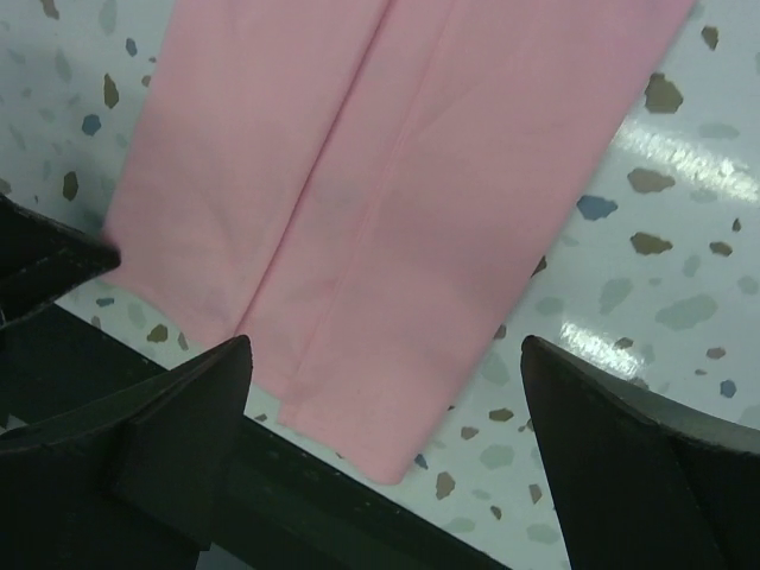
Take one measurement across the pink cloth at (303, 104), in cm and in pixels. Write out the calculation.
Real size ≈ 24.6 cm
Opposite edges: (169, 25), (547, 248)
Size in pixels = √((547 - 169)² + (248 - 25)²) = 439 px
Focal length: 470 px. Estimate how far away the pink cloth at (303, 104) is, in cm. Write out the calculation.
Distance = focal length × real size / size in pixels = 470 × 24.6 / 439 = 26.3 cm
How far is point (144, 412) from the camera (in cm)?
8.6
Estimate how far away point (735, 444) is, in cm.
6.5
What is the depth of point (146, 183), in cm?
29.4
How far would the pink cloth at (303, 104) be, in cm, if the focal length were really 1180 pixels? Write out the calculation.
Distance = focal length × real size / size in pixels = 1180 × 24.6 / 439 = 66.1 cm
